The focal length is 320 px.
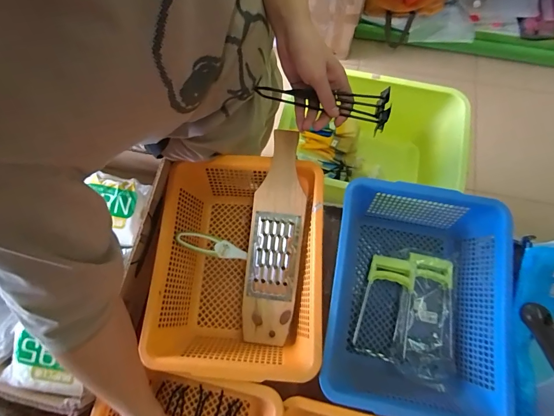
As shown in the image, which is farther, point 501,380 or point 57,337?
point 501,380

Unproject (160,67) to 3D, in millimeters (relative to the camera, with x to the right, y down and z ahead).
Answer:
(-98, -118, 264)

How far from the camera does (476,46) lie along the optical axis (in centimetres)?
169.6

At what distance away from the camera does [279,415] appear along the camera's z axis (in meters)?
0.49

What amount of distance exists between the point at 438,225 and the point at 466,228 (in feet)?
0.16

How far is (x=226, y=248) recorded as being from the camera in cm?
59.1

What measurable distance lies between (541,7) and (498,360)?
6.616ft

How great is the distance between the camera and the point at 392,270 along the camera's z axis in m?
0.63

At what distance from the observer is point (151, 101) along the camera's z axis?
28.8cm

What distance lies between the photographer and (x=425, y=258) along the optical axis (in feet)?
2.12

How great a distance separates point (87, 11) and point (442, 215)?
627 millimetres

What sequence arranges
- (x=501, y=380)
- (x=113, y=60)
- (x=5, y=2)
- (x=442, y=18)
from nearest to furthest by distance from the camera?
1. (x=5, y=2)
2. (x=113, y=60)
3. (x=501, y=380)
4. (x=442, y=18)

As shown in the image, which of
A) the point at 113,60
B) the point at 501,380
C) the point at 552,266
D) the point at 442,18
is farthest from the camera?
the point at 442,18

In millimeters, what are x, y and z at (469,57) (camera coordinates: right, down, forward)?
(1116, -877, 1851)

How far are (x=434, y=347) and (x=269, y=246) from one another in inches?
14.13

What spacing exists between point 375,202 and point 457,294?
0.773 feet

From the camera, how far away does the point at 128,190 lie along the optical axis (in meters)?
0.56

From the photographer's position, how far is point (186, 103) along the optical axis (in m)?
0.35

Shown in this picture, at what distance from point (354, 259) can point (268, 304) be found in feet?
0.69

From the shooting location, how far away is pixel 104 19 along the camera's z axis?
20.5cm

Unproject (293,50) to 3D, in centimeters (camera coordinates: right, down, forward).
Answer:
(2.2, -21.2, 42.7)

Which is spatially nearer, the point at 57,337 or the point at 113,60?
the point at 113,60

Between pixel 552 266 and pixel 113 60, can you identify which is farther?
pixel 552 266
